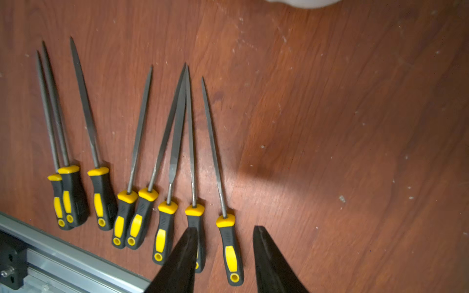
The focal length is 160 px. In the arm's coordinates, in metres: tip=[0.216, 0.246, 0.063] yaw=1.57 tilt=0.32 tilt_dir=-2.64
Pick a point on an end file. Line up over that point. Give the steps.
End file: at (229, 249)
Going straight down, the gripper lands at: (239, 193)
Offset right in the image ≈ -0.006 m
Offset up in the image ≈ -0.046 m
Image right, in the arm's axes = (cos(yaw), sin(yaw)) = (cos(1.57), sin(1.57)) = (0.001, 1.000)
Image up, in the arm's axes = (-sin(yaw), cos(yaw)) = (-1.000, 0.001)
Move = offset right · image right + offset up · image up = -0.006 · (0.001, 1.000) + (-0.046) · (-1.000, 0.001) = (0.046, -0.006) m
Goal = tip + move = (0.216, 0.246) + (0.046, -0.006) = (0.262, 0.240) m
Distance to move = √(0.046² + (-0.006)²) = 0.046 m
Lined up before moving (within 0.02 m)? 0.046 ≥ 0.02, so no
